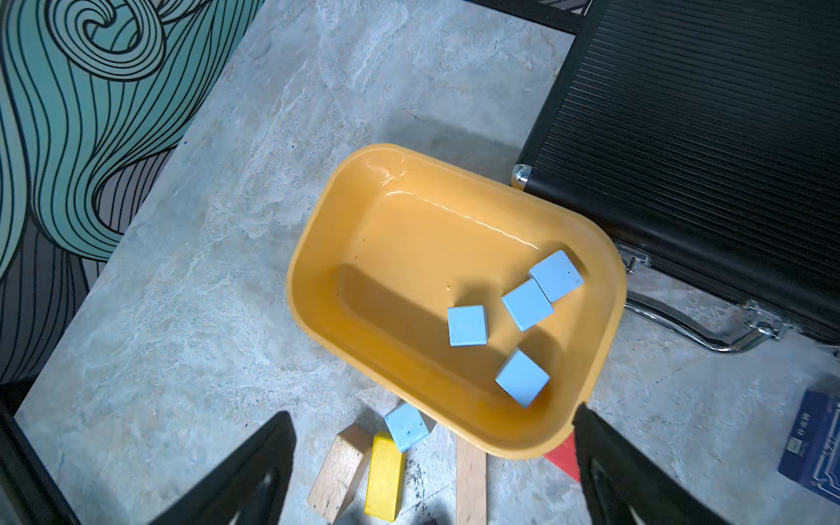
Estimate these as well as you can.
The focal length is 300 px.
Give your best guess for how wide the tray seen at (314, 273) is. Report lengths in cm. 16.3
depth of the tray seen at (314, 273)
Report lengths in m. 0.275
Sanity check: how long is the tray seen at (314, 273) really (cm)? 24.4
